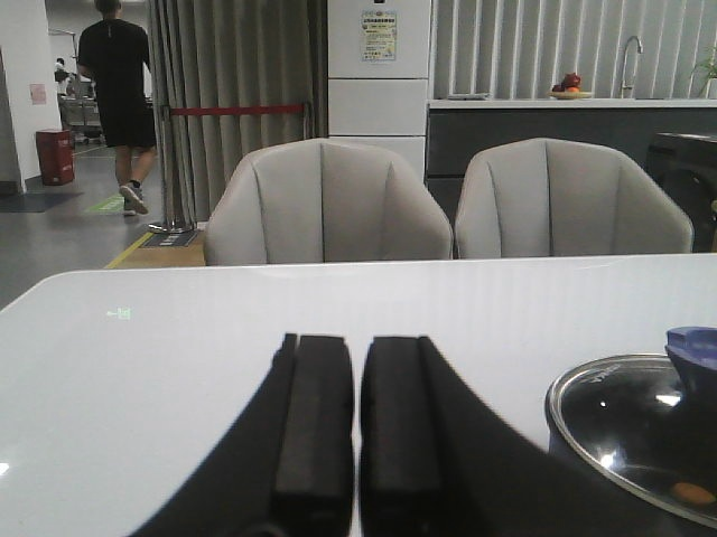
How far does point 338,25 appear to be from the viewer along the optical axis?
117.79 inches

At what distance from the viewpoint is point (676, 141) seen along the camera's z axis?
2.12m

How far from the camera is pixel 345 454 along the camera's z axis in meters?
0.08

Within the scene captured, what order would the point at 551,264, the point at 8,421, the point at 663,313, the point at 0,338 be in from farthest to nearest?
the point at 551,264 → the point at 663,313 → the point at 0,338 → the point at 8,421

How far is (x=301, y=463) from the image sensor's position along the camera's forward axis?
3.08 inches

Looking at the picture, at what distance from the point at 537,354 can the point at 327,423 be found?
54.3 centimetres

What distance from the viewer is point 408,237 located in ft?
3.60

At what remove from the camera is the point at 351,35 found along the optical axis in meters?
3.01

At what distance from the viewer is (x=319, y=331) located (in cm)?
63.7

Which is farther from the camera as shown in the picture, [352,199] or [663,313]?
[352,199]

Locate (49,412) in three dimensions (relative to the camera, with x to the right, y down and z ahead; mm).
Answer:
(-268, 146, 479)

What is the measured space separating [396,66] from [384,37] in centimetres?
16.3

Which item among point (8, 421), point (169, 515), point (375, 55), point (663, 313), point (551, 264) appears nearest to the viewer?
point (169, 515)

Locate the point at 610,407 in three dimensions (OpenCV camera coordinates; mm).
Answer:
(153, 100, 339)

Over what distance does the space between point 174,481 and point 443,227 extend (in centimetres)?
76.6

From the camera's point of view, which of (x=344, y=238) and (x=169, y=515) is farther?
(x=344, y=238)

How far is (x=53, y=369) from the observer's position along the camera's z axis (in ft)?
1.80

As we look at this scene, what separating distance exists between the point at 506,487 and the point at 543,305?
2.239 ft

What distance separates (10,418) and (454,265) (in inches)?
23.97

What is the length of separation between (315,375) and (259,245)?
100.4cm

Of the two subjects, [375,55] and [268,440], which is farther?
[375,55]

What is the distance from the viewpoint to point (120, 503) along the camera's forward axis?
375 millimetres

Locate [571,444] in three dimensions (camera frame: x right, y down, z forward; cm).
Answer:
(11.3, 10.7, 29.5)
